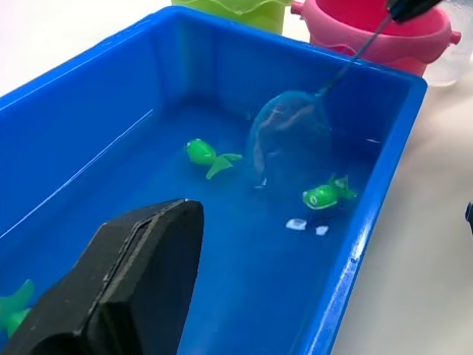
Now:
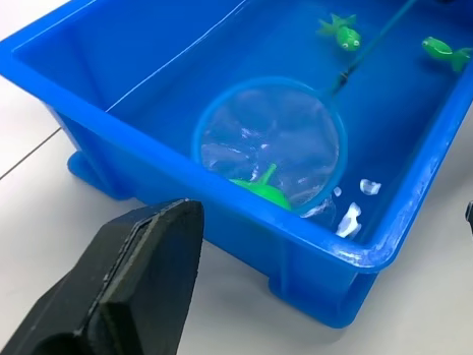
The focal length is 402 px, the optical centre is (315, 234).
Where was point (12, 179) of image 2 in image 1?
out of view
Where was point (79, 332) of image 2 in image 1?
on the gripper
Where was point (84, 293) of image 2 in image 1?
on the gripper
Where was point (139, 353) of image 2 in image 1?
on the gripper
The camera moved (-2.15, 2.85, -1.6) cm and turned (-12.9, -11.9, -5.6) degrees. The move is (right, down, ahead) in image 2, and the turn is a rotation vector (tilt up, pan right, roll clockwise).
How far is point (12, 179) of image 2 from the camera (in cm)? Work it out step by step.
Match in image 1: out of view, so can't triangulate
Depth by eye: about 23.8 cm
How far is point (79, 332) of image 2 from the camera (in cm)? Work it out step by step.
Match in image 1: it moves with the camera, so can't triangulate
Depth by eye: about 5.3 cm
